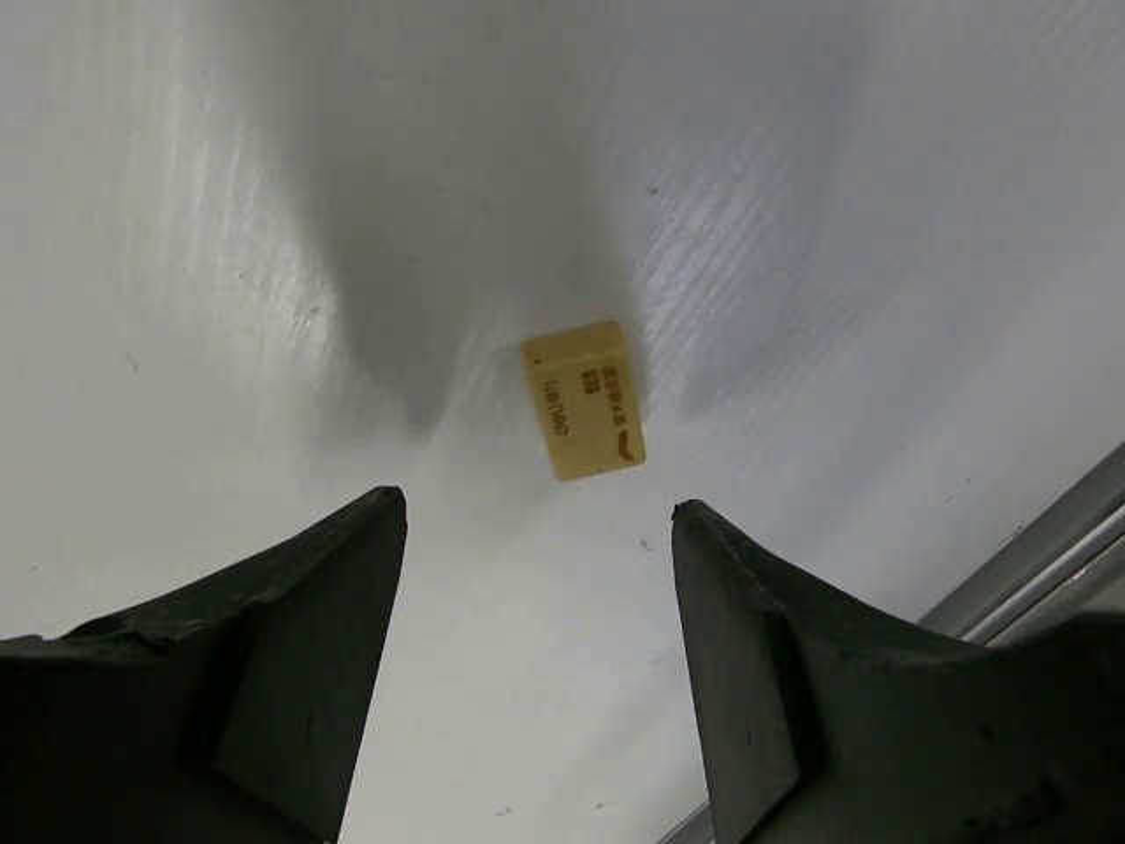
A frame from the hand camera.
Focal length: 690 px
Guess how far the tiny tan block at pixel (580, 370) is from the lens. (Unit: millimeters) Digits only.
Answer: 145
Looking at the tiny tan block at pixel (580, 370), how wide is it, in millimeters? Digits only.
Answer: 22
